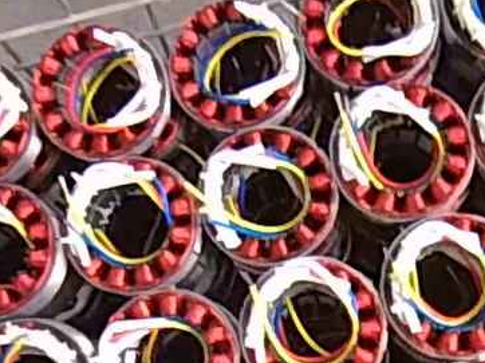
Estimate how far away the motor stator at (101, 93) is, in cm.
55.6
